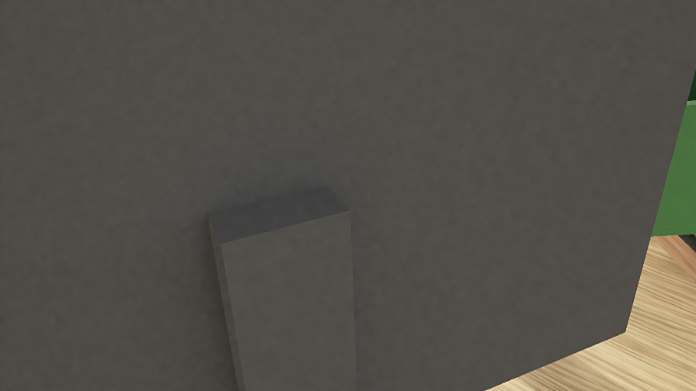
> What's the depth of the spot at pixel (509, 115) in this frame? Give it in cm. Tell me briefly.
About 28.7 cm from the camera.
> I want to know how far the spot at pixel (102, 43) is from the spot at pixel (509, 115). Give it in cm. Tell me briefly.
About 19.0 cm apart.
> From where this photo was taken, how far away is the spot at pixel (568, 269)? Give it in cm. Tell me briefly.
36.5 cm from the camera.
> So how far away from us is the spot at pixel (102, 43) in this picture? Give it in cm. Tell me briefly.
The camera is 19.6 cm from the spot at pixel (102, 43).
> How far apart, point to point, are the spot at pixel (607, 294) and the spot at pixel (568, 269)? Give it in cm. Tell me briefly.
Looks like 5.5 cm.
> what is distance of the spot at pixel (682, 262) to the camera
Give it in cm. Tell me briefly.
The depth is 63.5 cm.
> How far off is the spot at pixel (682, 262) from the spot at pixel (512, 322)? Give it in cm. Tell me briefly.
Around 38.1 cm, point to point.
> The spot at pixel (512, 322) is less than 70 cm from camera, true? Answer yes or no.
Yes.
